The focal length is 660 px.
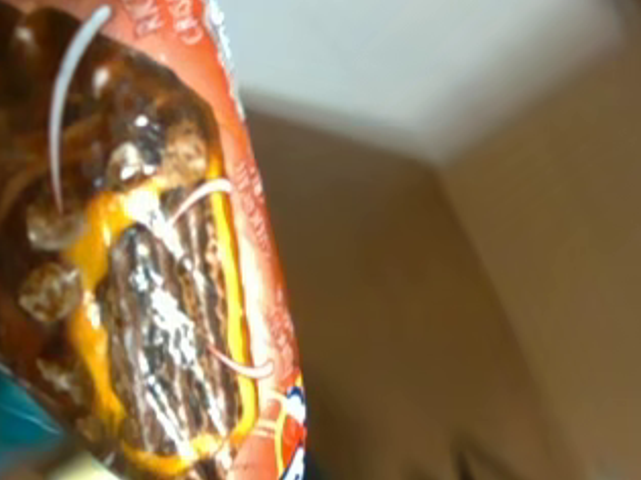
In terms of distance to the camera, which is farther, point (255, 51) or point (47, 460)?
point (255, 51)

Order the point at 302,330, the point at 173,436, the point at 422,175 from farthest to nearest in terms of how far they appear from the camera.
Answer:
the point at 422,175, the point at 302,330, the point at 173,436

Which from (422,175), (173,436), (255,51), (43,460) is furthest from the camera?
(422,175)

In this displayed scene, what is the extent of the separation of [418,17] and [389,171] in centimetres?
23.6

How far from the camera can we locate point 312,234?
83.5cm

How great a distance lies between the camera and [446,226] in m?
1.090

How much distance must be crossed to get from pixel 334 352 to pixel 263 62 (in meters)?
0.396

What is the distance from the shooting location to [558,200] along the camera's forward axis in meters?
1.024

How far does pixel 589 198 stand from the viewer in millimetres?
1000

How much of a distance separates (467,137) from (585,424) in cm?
46.3

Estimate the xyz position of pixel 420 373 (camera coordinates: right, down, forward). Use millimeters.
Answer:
(119, 164, 838)

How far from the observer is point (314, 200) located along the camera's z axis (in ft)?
2.877

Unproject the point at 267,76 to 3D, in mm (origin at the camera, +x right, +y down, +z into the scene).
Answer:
(-75, -226, 908)

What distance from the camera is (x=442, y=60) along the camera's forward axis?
1.067 metres

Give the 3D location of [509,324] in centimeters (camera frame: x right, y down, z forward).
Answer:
(28.3, 12.9, 106.1)

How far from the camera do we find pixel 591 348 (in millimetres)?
997

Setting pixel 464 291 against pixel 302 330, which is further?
pixel 464 291

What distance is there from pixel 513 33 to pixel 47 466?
0.912m

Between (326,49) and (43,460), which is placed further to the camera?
(326,49)

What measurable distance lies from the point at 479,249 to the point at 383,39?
1.203ft

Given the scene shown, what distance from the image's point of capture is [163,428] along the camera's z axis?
59 mm

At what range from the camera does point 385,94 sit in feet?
3.574

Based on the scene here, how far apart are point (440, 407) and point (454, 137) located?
48.3 centimetres
